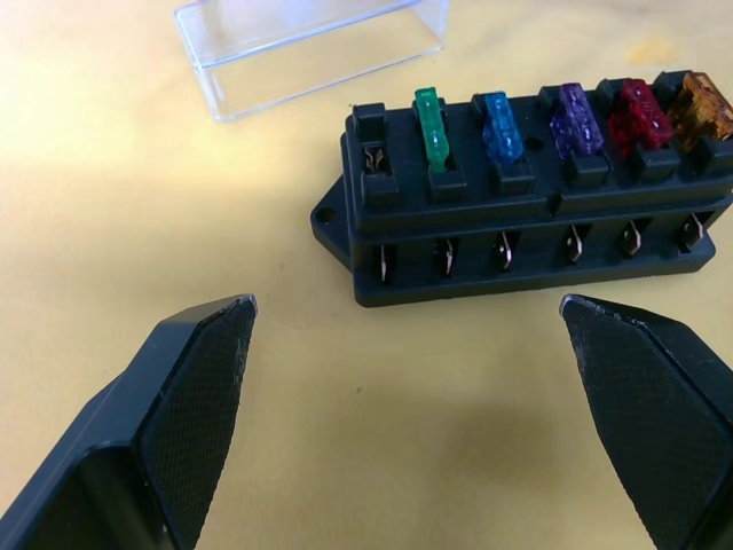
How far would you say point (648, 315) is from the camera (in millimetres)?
77

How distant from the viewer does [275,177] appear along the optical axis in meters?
0.145

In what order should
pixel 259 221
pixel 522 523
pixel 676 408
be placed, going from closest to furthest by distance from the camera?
pixel 676 408, pixel 522 523, pixel 259 221

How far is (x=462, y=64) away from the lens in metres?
0.169

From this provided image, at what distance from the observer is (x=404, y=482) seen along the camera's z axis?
0.100 m

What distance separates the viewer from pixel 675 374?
2.56 inches

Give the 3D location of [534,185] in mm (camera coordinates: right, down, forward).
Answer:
(40, -20, 105)

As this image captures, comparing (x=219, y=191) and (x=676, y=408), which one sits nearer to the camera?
(x=676, y=408)

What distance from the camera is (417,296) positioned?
11.8cm

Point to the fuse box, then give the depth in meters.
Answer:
(527, 194), 0.105 meters

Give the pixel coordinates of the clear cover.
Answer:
[309, 52]

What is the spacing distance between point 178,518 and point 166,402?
0.059ft

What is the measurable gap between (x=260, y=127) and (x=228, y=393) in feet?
0.339

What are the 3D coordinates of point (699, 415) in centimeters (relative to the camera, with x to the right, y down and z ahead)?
(4.6, 2.0, 6.1)

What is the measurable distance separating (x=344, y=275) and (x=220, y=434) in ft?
0.198

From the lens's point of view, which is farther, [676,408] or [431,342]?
[431,342]

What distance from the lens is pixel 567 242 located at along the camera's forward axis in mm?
117

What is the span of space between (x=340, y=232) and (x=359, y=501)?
0.067 metres

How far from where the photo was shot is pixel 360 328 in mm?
121
